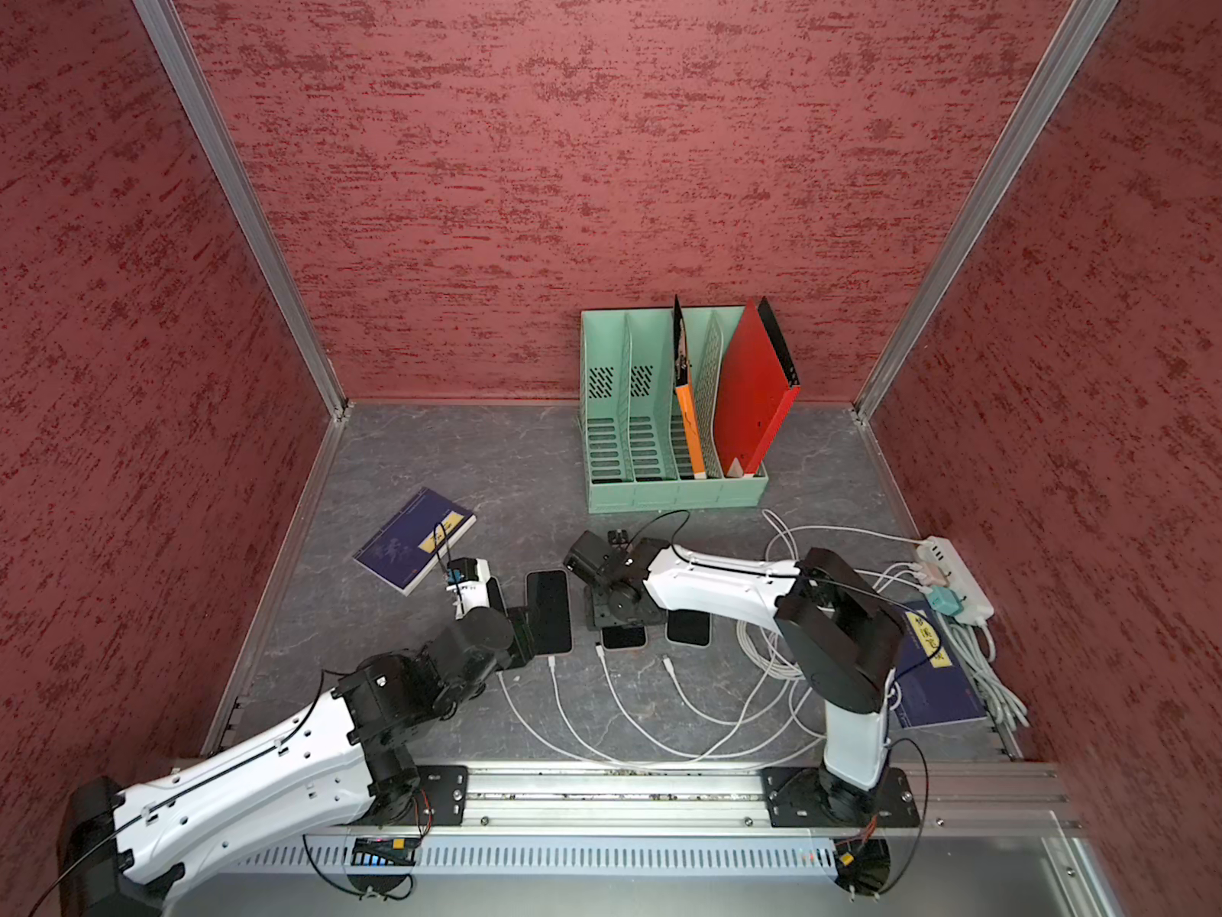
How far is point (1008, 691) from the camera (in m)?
0.833
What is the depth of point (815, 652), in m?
0.490
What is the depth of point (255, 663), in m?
0.894
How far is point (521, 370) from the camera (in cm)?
120.7
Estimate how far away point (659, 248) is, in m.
0.978
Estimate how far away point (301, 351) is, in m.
1.121
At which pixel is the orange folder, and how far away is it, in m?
(680, 349), 0.899 m
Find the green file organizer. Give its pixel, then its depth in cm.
(636, 448), 115.4 cm
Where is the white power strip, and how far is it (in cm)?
(976, 608), 90.0 cm
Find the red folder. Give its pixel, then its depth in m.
(749, 387), 0.999 m
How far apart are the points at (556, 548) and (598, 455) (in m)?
0.235
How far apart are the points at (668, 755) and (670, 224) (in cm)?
83.6
